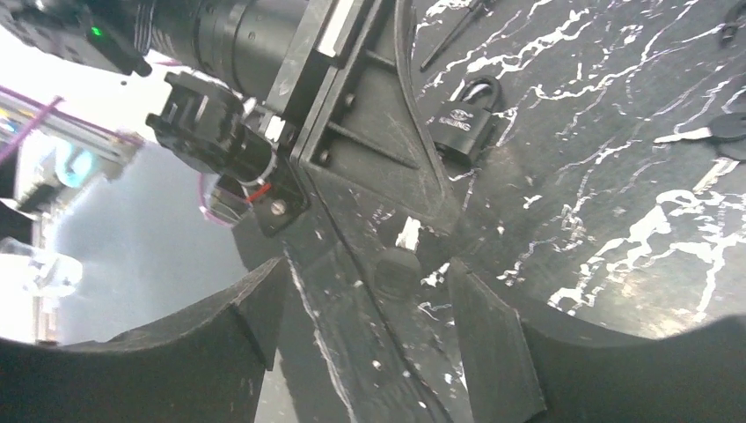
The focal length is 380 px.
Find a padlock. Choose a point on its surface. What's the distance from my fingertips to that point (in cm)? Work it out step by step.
Where the fingertips would meet: at (353, 260), depth ≈ 14.9 cm
Padlock: at (462, 125), depth ≈ 34.4 cm
Ahead = object depth − fingertip depth = 34.4 − 14.9 = 19.5 cm
Right of the fingertips ≈ 8.8 cm
Down from the fingertips ≈ -9.9 cm
Straight-line distance = √(ahead² + right² + down²) = √(19.5² + 8.8² + (-9.9)²) = 23.6 cm
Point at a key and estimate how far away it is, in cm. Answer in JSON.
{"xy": [726, 128], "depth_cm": 26.2}
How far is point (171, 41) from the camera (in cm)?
19.5
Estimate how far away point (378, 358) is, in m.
0.342
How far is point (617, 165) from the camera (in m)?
0.296
